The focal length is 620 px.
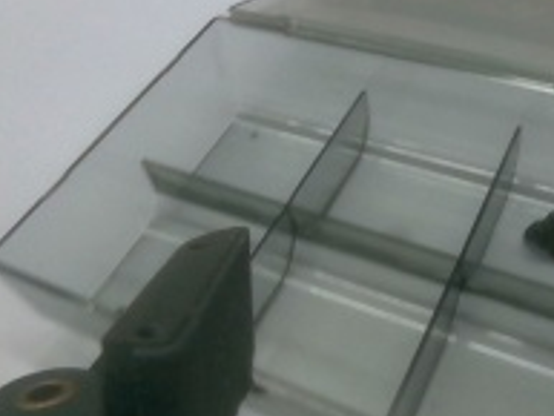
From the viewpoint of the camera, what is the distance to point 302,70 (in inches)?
9.53

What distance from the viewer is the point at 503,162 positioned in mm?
196

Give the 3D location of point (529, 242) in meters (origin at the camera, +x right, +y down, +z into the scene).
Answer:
(0.086, 0.012, 0.202)

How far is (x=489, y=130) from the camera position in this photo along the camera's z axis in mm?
214

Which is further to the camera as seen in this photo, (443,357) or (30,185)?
(30,185)

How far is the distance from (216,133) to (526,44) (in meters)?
0.14

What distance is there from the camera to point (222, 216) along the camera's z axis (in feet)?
0.75

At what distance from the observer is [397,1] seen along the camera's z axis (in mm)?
288

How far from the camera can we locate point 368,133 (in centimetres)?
24.3

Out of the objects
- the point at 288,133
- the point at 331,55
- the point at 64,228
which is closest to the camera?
the point at 64,228

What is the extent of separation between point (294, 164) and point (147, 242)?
6.3 cm

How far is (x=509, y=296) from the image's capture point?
0.590 feet

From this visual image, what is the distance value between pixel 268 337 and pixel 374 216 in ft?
0.19

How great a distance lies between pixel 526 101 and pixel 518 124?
0.01 metres

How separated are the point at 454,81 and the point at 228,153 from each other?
9.7 centimetres

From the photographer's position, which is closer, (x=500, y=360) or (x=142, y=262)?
(x=500, y=360)

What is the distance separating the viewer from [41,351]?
220mm

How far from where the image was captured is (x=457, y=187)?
223mm

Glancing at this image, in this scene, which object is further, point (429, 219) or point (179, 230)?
point (179, 230)

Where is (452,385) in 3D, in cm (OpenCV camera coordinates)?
(5.2, 5.3, 17.9)

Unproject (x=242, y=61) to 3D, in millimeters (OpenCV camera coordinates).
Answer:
(-13, -58, 254)

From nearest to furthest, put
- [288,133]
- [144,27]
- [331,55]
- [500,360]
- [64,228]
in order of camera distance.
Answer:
[500,360] → [64,228] → [331,55] → [288,133] → [144,27]

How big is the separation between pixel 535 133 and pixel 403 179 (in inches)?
1.99
